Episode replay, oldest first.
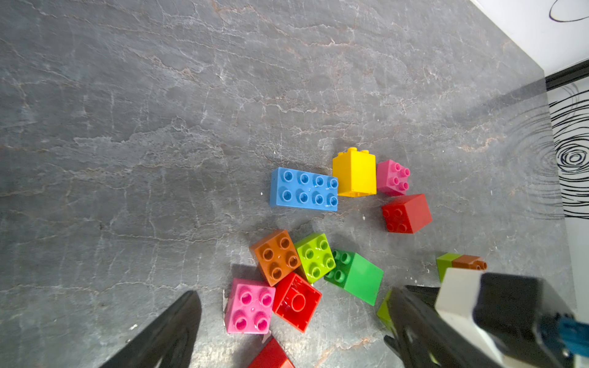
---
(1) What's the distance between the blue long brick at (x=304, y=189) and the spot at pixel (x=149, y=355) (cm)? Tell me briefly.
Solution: 14.3 centimetres or so.
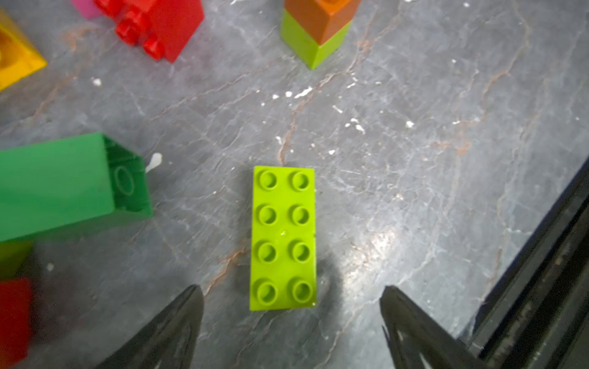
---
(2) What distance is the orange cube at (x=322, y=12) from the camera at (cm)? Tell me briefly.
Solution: Maybe 10.6 centimetres.
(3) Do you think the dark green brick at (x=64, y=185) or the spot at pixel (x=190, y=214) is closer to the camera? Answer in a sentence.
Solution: The dark green brick at (x=64, y=185) sits closer.
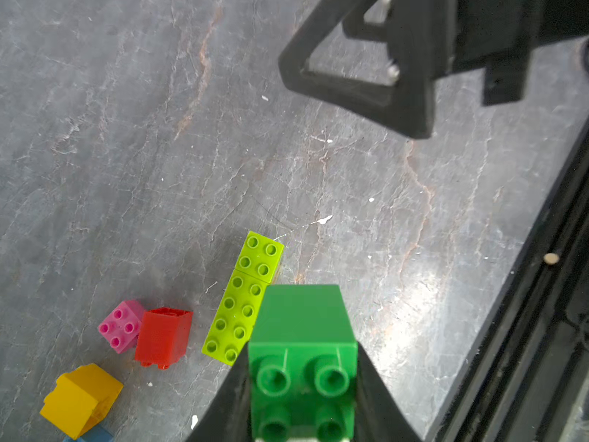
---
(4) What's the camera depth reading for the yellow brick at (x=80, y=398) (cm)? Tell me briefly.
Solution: About 21.4 centimetres from the camera.
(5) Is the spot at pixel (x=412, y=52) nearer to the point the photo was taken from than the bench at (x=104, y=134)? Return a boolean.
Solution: true
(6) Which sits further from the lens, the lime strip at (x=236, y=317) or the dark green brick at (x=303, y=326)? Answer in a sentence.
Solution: The lime strip lies farther out.
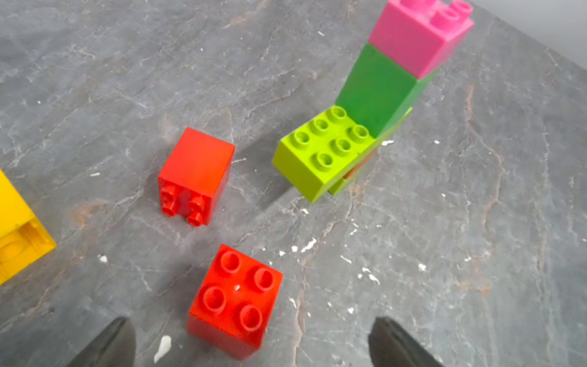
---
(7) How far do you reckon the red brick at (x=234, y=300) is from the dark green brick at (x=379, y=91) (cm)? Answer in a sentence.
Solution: The distance is about 11.9 centimetres.
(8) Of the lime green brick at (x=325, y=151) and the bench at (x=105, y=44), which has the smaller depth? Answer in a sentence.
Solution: That would be the lime green brick.
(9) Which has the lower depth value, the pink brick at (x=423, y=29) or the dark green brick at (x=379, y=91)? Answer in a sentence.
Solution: The pink brick sits closer.
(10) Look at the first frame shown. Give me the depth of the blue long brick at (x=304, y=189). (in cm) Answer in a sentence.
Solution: The blue long brick at (x=304, y=189) sits about 18.7 centimetres away.
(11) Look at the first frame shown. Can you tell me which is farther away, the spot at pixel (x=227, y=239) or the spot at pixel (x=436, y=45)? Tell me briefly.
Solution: The spot at pixel (x=436, y=45), I'd say.
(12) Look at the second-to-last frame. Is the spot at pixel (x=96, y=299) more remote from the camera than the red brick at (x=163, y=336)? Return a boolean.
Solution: true
